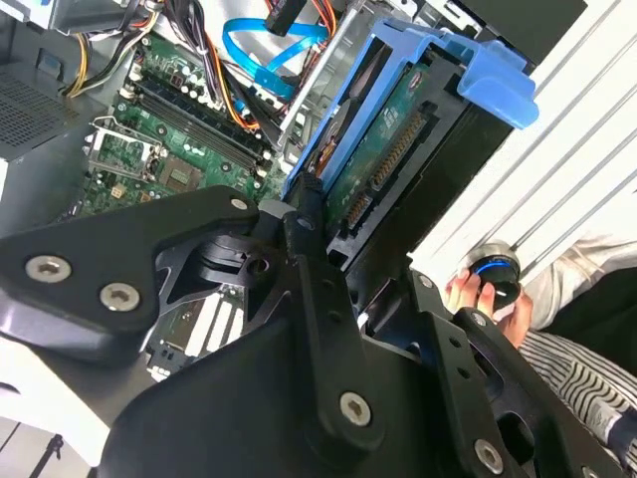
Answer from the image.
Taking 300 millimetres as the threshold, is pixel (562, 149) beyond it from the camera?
yes
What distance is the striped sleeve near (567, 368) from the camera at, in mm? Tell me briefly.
It's 562 millimetres away.
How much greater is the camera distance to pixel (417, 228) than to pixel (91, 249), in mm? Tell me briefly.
Pixel (417, 228) sits 51 millimetres further back.
